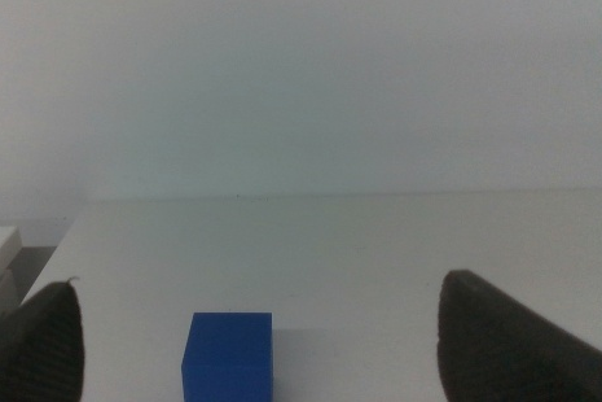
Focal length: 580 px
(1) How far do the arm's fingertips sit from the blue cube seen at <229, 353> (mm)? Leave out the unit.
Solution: 241
